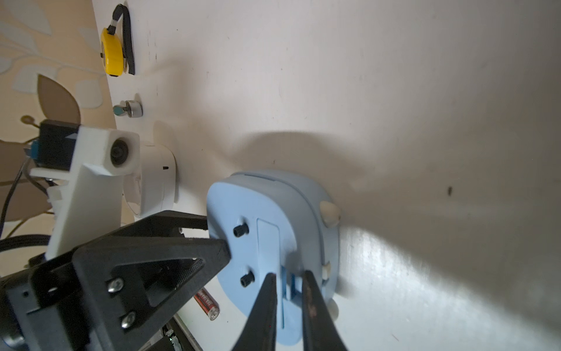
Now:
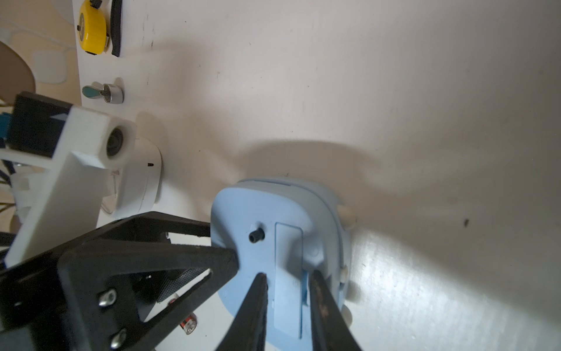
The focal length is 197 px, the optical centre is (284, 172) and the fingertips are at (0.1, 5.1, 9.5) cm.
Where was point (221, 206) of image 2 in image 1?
[212, 200]
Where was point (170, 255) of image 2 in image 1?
[165, 247]
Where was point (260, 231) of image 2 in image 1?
[244, 225]
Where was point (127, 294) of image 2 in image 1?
[135, 282]
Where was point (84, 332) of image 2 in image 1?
[98, 313]
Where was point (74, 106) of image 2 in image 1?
[81, 126]
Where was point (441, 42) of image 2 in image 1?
out of view
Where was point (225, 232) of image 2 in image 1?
[217, 225]
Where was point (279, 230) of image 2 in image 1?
[260, 226]
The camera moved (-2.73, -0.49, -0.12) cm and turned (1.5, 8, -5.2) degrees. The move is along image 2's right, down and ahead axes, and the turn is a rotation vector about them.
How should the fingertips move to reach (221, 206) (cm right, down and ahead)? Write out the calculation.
Match in image 1: (212, 200)
Lens distortion: small
Without the rotation = (212, 200) rotated by (-1.5, -8, 5.2) degrees = (176, 199)
Disparity in x = 176 - 221 = -45 px
Pixels from centre = 176 - 284 = -108 px
Depth = (focal length × move right - pixels from centre × move ahead) / disparity = (197 × (-2.73) - (-108) × (-0.12)) / (-45) = (-537.81 - 12.96) / (-45) = -550.77 / (-45) = 12.2 cm
Right of the camera = (x - centre x) × depth / focal length = (221 - 284) × 12.2 / 197 = -3.9 cm
Down from the camera = (y - centre y) × depth / focal length = (206 - 172) × 12.2 / 197 = 2.1 cm
Offset = (right, down, depth) - fingertips = (-3.9, 2.1, 12.2) - (0.1, 5.1, 9.5) = (-4.0, -3.0, 2.7) cm
Is that point where the fingertips would close? no
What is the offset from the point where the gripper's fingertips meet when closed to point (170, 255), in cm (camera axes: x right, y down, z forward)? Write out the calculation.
Match in image 1: (165, 247)
Lens distortion: small
Without the rotation = (165, 247) rotated by (-1.5, -8, 5.2) degrees = (114, 248)
Disparity in x = 114 - 170 = -56 px
Pixels from centre = 114 - 284 = -170 px
Depth = (focal length × move right - pixels from centre × move ahead) / disparity = (197 × (-2.73) - (-170) × (-0.12)) / (-56) = (-537.81 - 20.4) / (-56) = -558.21 / (-56) = 10.0 cm
Right of the camera ≈ -5.8 cm
Down from the camera ≈ 4.0 cm
Offset = (right, down, depth) - fingertips = (-5.8, 4.0, 10.0) - (0.1, 5.1, 9.5) = (-5.9, -1.1, 0.5) cm
Is that point where the fingertips would close? no
